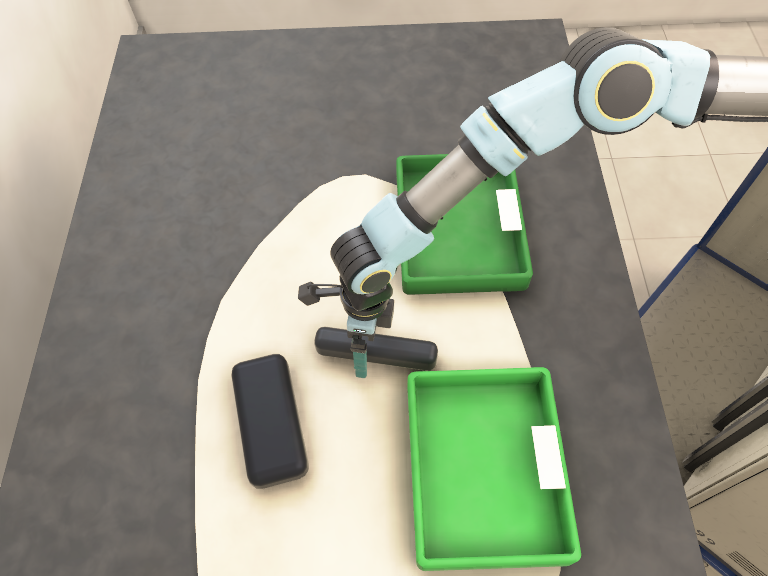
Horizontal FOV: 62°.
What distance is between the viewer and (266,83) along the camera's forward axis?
138.0 cm

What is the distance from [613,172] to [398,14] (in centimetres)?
105.7

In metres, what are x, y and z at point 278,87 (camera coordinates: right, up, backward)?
(-0.228, 0.432, -1.373)

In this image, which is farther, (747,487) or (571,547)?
(747,487)

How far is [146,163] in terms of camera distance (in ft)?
4.178

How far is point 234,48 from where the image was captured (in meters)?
1.439

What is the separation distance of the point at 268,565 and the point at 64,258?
66.9 centimetres

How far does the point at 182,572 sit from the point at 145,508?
11.1cm

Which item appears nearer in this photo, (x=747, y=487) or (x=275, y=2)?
(x=747, y=487)

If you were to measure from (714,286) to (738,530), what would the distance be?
29.76 inches

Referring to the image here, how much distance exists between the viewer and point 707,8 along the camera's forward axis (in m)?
2.554

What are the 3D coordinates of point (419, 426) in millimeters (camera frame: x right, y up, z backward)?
(55, -214, -984)

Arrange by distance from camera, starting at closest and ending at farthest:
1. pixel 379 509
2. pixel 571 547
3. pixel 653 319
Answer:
pixel 571 547
pixel 379 509
pixel 653 319

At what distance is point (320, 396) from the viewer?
1014 millimetres

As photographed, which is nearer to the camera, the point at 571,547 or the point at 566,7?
the point at 571,547

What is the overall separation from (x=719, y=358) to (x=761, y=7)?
5.534ft

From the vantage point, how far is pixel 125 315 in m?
1.101

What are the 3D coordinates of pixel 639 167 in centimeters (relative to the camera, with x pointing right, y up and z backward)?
(89.9, 42.4, -224.2)

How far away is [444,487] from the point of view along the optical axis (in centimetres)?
93.7

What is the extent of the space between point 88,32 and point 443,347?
1.773 m

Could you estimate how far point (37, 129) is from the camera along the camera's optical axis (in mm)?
1769

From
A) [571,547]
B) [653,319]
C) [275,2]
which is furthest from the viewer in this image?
[275,2]

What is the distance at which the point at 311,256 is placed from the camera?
1148 millimetres
